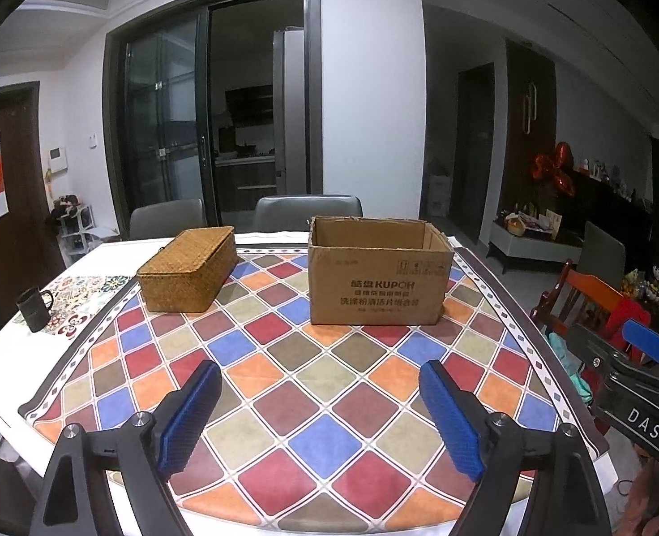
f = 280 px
The distance between the camera and the cardboard box at pixel (379, 277) comes out to forty-two centimetres.
Between the surface at (512, 181) and the surface at (310, 255), the one closer to the camera is the surface at (310, 255).
The vector from the surface at (512, 181) to the cardboard box at pixel (379, 277) has a length of two hundred fifty-seven centimetres.
The range from the camera to the surface at (106, 377) is thirty-three centimetres.
The surface at (407, 63) and the surface at (310, 255) sit about one hundred forty-seven centimetres from each other.
Relative to the camera, the surface at (412, 108) is deeper than the surface at (496, 386) by one hundred centimetres.
A string stretched from the surface at (432, 267) to the surface at (106, 377) would measure fifty-eight centimetres.
By my estimate, the surface at (432, 267) is forty-one centimetres from the camera.
